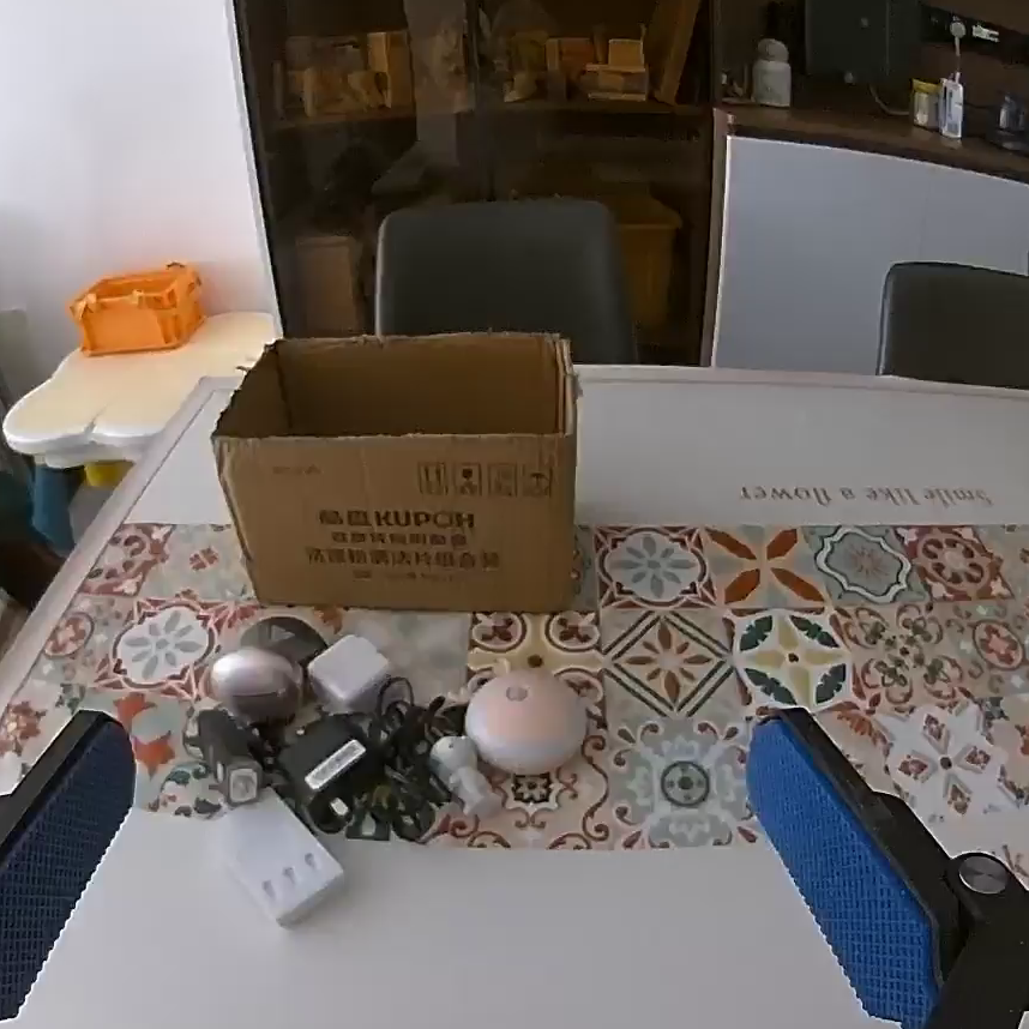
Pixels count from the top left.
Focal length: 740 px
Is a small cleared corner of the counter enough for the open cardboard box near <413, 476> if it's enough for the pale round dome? no
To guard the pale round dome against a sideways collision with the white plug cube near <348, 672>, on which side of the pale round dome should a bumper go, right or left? left
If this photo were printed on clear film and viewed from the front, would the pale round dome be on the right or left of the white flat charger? right
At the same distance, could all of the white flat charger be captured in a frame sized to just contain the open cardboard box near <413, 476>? yes
